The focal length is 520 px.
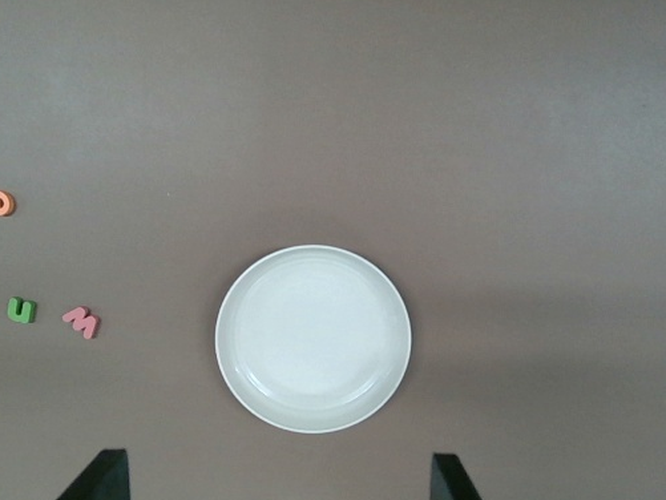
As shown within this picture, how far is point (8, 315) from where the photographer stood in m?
0.527

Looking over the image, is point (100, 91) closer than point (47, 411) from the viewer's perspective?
Yes

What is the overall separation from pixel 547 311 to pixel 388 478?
250mm

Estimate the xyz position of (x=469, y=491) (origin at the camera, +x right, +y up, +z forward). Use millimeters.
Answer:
(33, -59, 122)

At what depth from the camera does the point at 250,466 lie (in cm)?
55.7

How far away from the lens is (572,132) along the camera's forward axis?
520mm

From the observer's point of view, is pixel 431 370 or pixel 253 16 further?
pixel 431 370

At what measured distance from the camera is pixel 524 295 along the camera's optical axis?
1.772ft

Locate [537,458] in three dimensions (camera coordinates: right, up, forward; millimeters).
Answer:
(228, -231, 563)

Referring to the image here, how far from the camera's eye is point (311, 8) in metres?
0.498

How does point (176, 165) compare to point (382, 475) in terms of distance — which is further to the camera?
point (382, 475)

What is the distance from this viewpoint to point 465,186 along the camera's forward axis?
0.524m

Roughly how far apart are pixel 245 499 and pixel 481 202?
0.414 metres

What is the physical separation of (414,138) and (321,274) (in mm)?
163

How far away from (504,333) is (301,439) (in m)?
0.248

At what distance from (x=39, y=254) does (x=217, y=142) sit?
8.62 inches

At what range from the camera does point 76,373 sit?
538 millimetres

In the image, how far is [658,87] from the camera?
517 mm

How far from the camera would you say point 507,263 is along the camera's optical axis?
1.756 ft

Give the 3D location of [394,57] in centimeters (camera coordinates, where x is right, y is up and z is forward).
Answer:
(5.9, 18.4, 50.6)

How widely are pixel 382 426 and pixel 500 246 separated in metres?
0.229
